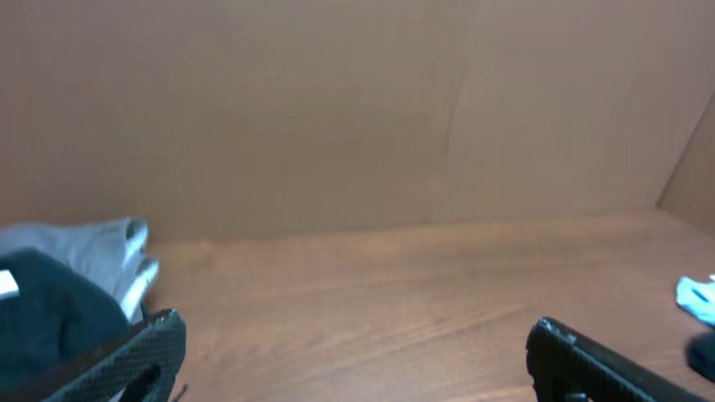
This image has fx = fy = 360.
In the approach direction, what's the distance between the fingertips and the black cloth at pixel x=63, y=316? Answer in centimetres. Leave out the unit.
20.6
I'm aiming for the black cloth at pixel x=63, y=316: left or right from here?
left
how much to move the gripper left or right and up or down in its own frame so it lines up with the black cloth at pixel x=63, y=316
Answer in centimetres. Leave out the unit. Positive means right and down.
-30.2, 19.4
